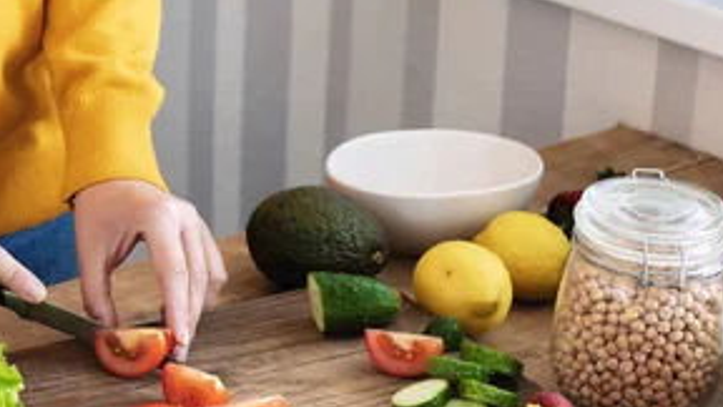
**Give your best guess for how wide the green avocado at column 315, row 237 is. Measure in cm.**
around 6.8 centimetres

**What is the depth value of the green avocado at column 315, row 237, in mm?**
around 1955 millimetres

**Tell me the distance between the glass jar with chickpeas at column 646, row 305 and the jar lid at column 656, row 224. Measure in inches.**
around 2.0 inches

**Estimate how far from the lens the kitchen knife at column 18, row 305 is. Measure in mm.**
around 1872 millimetres

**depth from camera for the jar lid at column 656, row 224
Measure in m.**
around 1.746 metres

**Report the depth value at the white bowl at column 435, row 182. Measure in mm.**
around 2160 millimetres

